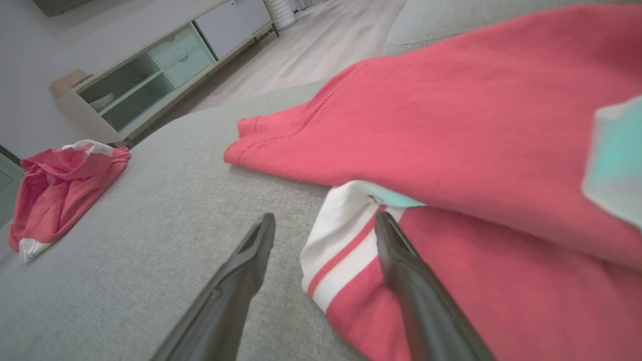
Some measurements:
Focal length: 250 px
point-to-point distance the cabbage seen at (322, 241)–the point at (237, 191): Not in this picture.
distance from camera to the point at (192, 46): 187 centimetres.
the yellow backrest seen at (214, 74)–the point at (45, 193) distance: Yellow backrest not visible.
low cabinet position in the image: (151, 75)
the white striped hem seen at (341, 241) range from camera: 10 centimetres.
